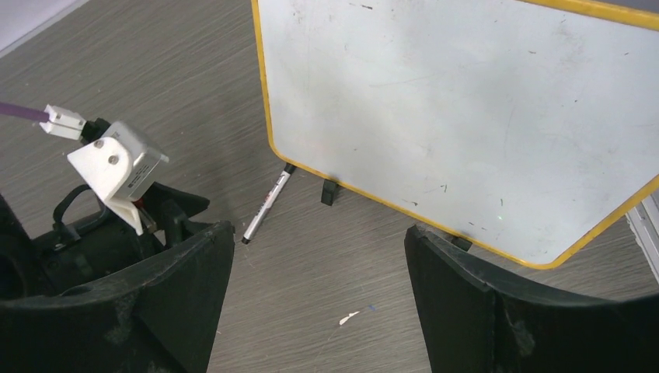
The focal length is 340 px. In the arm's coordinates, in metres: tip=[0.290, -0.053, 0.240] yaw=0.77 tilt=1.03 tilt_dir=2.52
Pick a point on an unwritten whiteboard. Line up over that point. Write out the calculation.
Unwritten whiteboard: pixel (470, 106)
Where the gripper would land: (381, 232)
Error right in the picture ≈ 0.079 m
Error up in the picture ≈ 0.085 m
Picture right, in the arm's axes = (cos(yaw), sin(yaw)) = (cos(0.77), sin(0.77)) = (0.718, 0.696)
Picture up, in the arm's axes = (-sin(yaw), cos(yaw)) = (-0.696, 0.718)
Move = error right · picture right + error up · picture up = 0.079 · (0.718, 0.696) + 0.085 · (-0.696, 0.718) = (-0.002, 0.116) m
New position = tip + move = (0.290, -0.053) + (-0.002, 0.116) = (0.288, 0.063) m
Length of the move = √((-0.002)² + 0.116²) = 0.116 m
Lined up already (within 0.02 m)? 0.116 ≥ 0.02, so no
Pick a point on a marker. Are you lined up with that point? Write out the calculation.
Marker: pixel (289, 169)
Where the gripper would land: (381, 232)
Error right in the picture ≈ -0.103 m
Error up in the picture ≈ 0.073 m
Picture right, in the arm's axes = (cos(yaw), sin(yaw)) = (cos(0.77), sin(0.77)) = (0.718, 0.696)
Picture up, in the arm's axes = (-sin(yaw), cos(yaw)) = (-0.696, 0.718)
Move = error right · picture right + error up · picture up = -0.103 · (0.718, 0.696) + 0.073 · (-0.696, 0.718) = (-0.125, -0.019) m
New position = tip + move = (0.290, -0.053) + (-0.125, -0.019) = (0.165, -0.072) m
Length of the move = √((-0.125)² + (-0.019)²) = 0.126 m
Lined up (within 0.02 m)? 0.126 ≥ 0.02, so no
